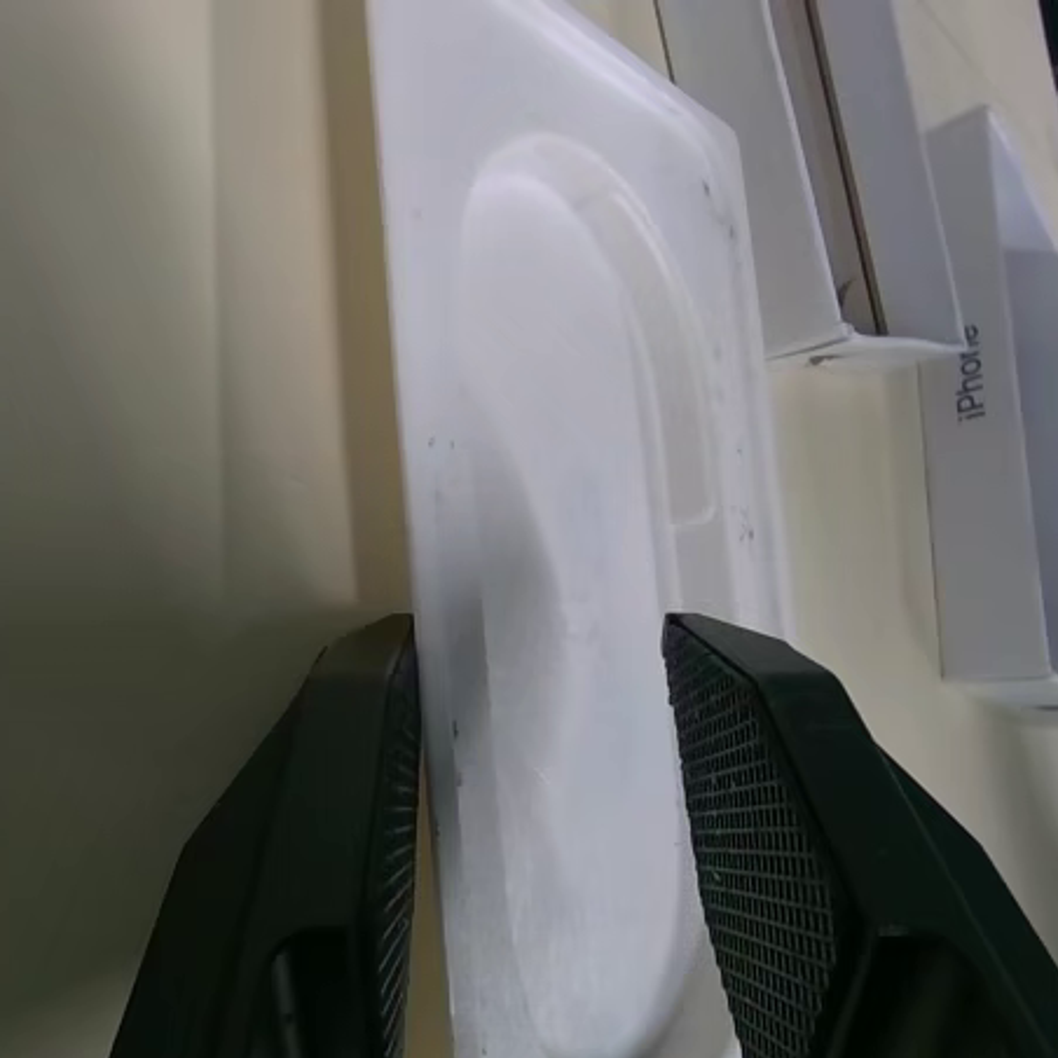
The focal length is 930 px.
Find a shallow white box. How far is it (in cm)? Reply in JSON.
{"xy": [1024, 609], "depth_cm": 28.7}
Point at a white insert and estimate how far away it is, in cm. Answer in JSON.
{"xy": [576, 326], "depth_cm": 15.5}
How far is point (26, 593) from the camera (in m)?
0.08
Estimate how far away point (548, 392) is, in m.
0.15
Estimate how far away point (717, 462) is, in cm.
16.3
